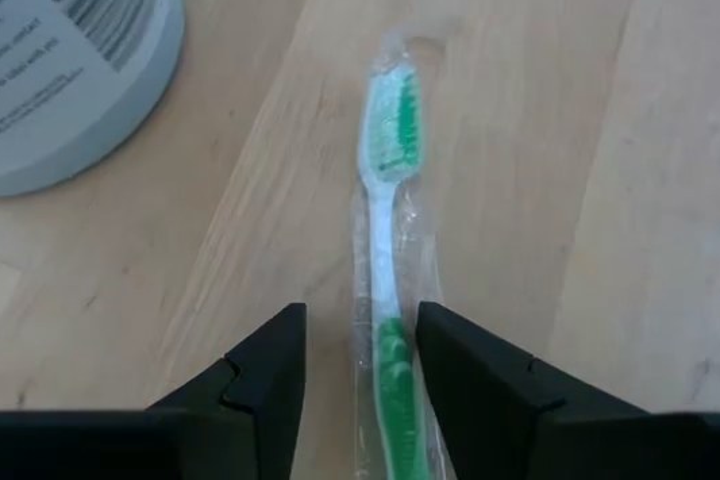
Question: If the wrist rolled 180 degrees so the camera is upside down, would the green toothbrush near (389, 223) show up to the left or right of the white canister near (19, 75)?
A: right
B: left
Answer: B

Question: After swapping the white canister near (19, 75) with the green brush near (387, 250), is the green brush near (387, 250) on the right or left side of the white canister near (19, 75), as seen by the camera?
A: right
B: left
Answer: B

